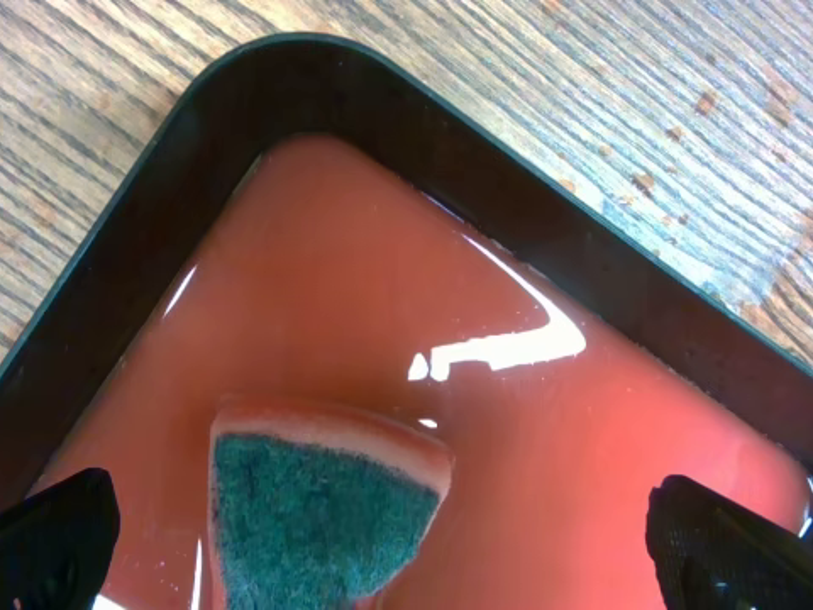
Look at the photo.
The picture puts the sponge at a depth of 4.3 inches.
The left/right displacement of the sponge relative to the tool tip is 0.4 inches left.
